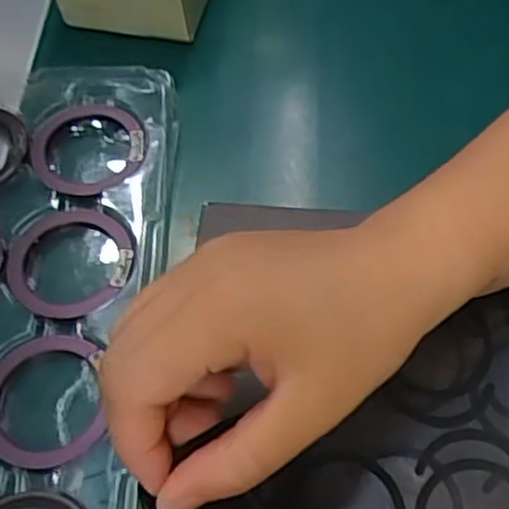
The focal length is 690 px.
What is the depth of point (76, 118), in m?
0.363
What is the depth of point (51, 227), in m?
0.333
